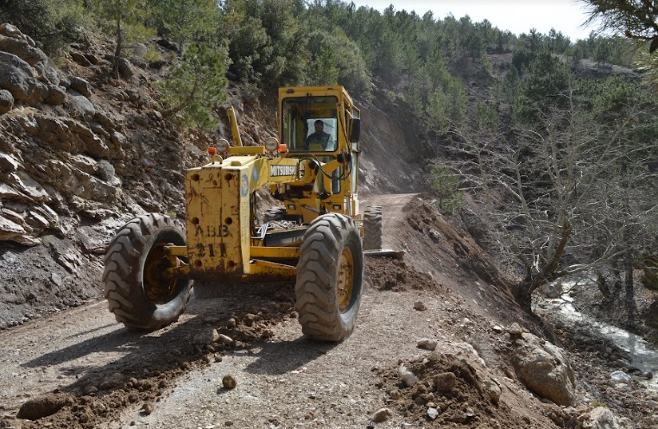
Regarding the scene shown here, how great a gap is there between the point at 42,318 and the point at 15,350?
2.42 metres

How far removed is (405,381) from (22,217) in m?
7.06

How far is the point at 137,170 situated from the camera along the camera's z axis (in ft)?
40.9

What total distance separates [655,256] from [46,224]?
11.0 metres

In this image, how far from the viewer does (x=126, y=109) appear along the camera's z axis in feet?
44.3

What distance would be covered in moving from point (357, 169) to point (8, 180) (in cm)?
613

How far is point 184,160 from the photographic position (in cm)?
1416

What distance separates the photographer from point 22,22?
12.5 metres

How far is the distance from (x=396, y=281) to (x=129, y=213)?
5689 millimetres

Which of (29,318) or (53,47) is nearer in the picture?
(29,318)

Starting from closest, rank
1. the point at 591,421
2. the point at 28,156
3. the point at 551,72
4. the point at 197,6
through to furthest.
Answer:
the point at 591,421
the point at 28,156
the point at 197,6
the point at 551,72

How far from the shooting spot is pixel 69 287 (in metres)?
9.12

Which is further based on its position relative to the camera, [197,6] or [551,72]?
[551,72]

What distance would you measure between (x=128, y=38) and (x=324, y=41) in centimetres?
2512

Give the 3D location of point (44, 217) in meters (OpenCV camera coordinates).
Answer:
(-4.79, 0.04, 9.36)

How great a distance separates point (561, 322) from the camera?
17172 mm

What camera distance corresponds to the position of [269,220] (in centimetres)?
1019

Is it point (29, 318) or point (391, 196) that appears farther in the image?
point (391, 196)

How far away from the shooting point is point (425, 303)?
841 centimetres

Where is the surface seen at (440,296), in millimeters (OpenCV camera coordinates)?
(1950, 1430, 9695)

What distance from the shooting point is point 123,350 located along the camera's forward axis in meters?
5.66

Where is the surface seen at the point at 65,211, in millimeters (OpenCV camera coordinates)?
(-4730, -46, 9969)

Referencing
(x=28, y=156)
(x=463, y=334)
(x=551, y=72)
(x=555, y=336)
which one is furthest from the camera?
(x=551, y=72)
